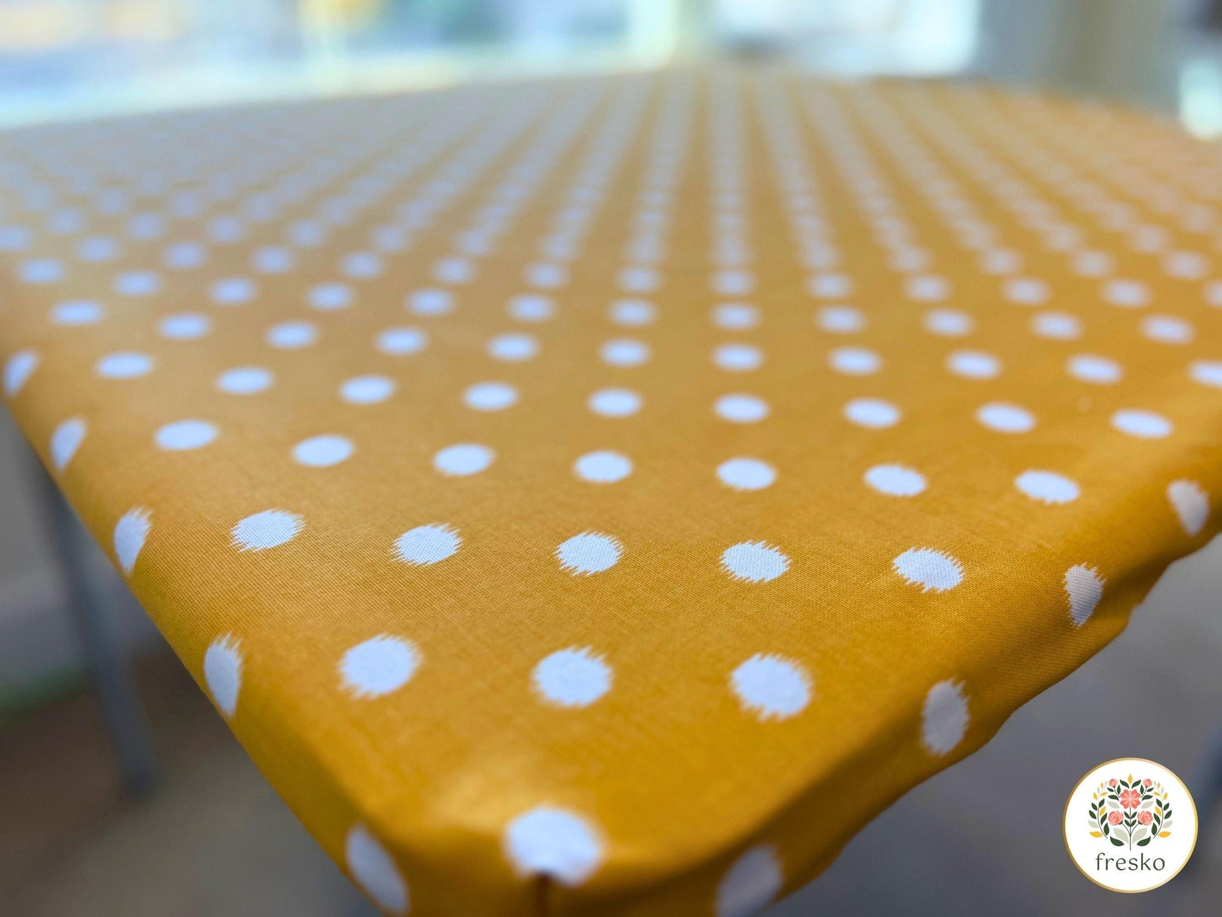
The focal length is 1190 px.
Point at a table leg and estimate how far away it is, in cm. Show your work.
Location: (99, 642)
Edge pixels: (41, 466), (145, 794)
Apparent span = sqrt((145 - 41)^2 + (794 - 466)^2) = 344 px
Real span ≈ 38.0 cm
Depth = focal length * real span / apparent span = 1190 * 38.0 / 344 = 131.5 cm
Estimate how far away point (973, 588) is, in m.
0.535
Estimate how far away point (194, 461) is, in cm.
62.2
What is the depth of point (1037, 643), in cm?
53.8
